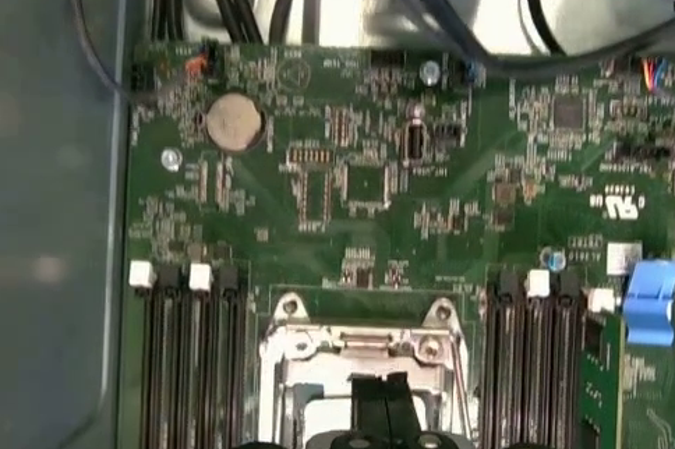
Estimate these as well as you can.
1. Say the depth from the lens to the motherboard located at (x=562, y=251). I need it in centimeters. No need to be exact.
20 cm
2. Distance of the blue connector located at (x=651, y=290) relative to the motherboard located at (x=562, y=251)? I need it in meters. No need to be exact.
0.03 m
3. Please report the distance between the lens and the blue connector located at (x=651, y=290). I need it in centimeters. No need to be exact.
20 cm
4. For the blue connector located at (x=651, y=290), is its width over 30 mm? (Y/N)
N
